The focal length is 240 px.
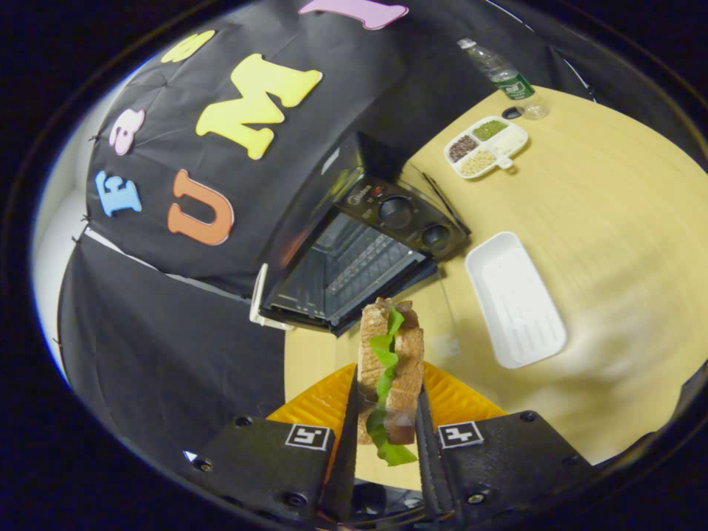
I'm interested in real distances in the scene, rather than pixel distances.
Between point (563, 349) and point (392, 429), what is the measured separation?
20.3 centimetres

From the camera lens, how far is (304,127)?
0.54 meters

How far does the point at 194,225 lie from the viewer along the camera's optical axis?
0.73 metres

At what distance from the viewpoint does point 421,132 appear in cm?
54.3

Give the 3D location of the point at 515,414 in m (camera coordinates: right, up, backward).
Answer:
(0.058, -0.063, -0.054)

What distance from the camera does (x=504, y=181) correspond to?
288 millimetres

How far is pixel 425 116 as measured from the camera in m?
0.50

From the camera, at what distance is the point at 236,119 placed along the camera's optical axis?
0.50 metres

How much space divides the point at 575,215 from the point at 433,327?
0.26 meters

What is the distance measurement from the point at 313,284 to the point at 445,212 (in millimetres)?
361

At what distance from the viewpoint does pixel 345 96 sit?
466 millimetres

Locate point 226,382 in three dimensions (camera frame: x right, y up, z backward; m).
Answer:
(-0.697, -0.680, -0.966)

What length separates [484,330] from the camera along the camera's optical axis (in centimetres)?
24.5

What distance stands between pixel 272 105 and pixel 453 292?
0.68 metres

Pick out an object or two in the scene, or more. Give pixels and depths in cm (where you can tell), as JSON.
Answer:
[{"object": "empty white tray", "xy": [515, 298], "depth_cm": 22.0}, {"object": "black electric oven", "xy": [386, 221], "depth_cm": 25.7}, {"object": "water bottle", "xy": [504, 74]}, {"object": "brown-bread sandwich", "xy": [400, 341], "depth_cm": 11.3}]

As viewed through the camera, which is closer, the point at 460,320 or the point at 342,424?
the point at 342,424

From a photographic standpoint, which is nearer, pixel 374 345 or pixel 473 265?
pixel 374 345

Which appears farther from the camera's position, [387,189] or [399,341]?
[387,189]
